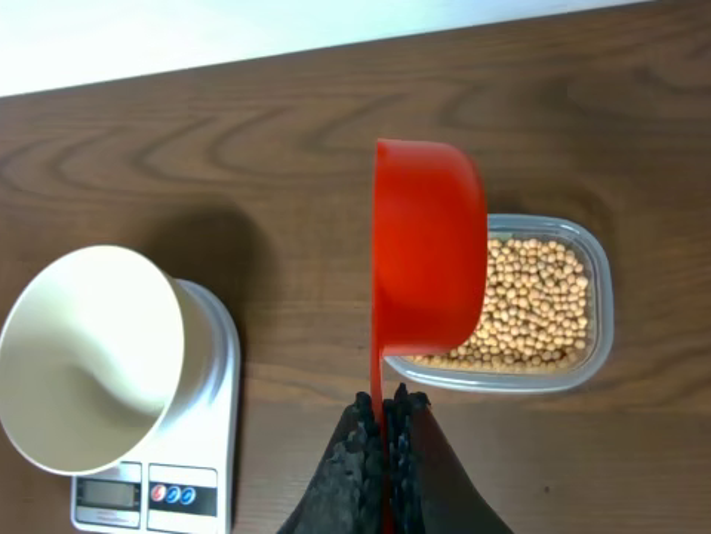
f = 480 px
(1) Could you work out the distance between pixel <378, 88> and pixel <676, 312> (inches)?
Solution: Around 12.8 inches.
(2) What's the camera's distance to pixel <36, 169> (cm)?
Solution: Around 56.0 centimeters.
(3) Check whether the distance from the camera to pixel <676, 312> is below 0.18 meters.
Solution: No.
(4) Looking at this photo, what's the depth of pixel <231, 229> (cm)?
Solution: Around 47.5 centimeters.
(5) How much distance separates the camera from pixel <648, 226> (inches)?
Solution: Around 14.8 inches.
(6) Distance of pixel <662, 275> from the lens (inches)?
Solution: Around 14.4 inches.
